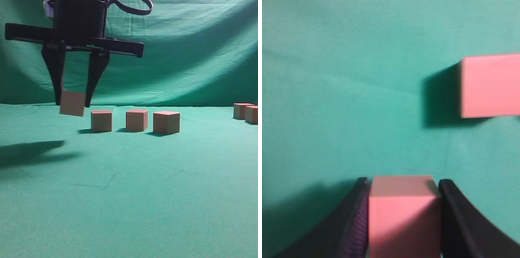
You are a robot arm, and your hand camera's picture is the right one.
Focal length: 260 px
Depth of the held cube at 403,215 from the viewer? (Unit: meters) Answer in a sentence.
From the lens, the held cube at 403,215 is about 0.107 m away.

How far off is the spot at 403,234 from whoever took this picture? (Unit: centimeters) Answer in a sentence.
In this image, the depth of the spot at 403,234 is roughly 10.8 cm.

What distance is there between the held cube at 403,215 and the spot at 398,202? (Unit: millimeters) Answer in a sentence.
The vector from the held cube at 403,215 to the spot at 398,202 has a length of 6 mm.

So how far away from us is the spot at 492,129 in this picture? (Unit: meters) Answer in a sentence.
In camera coordinates, the spot at 492,129 has a depth of 0.160 m.

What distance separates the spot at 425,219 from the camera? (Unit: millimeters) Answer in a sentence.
The z-distance from the camera to the spot at 425,219 is 107 mm.

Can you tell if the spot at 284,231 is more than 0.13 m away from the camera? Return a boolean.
True

